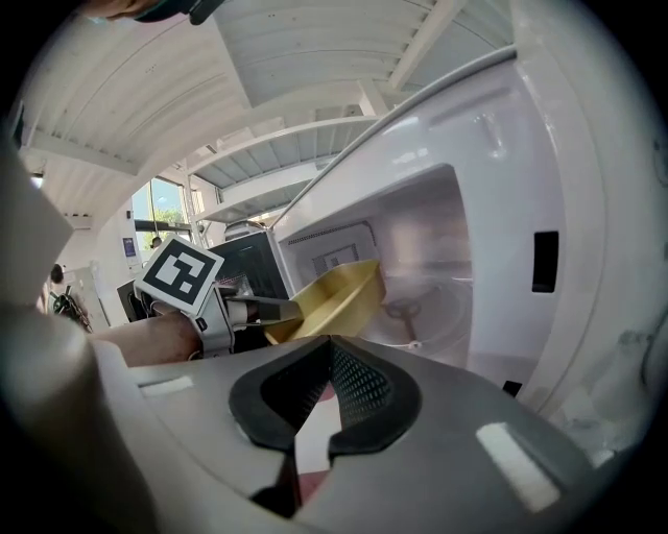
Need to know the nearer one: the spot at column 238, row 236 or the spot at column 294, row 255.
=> spot at column 294, row 255
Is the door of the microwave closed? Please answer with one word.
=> No
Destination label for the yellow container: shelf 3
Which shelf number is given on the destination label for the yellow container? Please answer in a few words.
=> Shelf 3
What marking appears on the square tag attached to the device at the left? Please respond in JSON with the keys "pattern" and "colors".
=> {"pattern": "blocky fiducial marker", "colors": ["black", "white"]}
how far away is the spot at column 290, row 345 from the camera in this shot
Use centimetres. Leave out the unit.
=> 8.8
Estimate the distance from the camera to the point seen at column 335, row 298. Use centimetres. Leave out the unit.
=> 25.9
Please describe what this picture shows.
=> A wide-angle view from a gripper shows a yellow container being held at the opening of a white microwave inside a bright room with a white corrugated ceiling.
